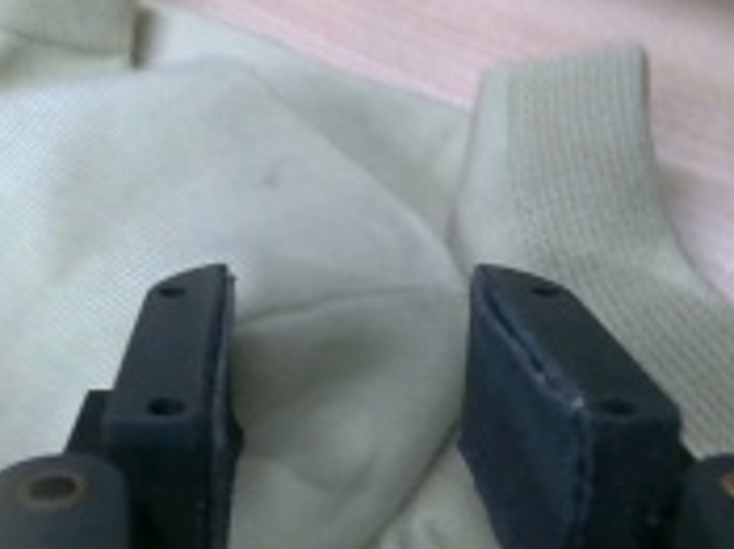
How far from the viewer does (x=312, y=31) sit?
0.577 ft

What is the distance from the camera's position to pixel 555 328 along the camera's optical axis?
0.280 ft

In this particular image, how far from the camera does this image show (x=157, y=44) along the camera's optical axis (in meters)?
0.185

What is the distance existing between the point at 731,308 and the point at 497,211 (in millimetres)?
29

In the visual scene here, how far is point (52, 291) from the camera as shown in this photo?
0.399ft

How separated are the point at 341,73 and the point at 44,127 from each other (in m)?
0.054

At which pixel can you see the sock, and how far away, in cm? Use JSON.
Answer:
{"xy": [119, 224], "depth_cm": 12.3}

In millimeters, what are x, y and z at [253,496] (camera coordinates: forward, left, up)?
(97, 12, -24)

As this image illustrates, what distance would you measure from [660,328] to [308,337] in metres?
0.037

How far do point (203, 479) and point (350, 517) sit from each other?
0.032 metres

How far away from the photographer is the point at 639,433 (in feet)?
0.231

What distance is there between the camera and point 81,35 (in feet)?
0.578

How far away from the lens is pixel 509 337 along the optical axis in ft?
0.284

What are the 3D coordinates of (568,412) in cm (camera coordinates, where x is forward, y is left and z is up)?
(7.3, -1.5, -1.1)

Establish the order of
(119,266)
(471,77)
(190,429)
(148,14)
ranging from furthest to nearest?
(148,14) → (471,77) → (119,266) → (190,429)

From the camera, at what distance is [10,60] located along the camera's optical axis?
17.3 centimetres

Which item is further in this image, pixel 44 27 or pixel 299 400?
pixel 44 27

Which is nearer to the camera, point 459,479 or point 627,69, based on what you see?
point 459,479
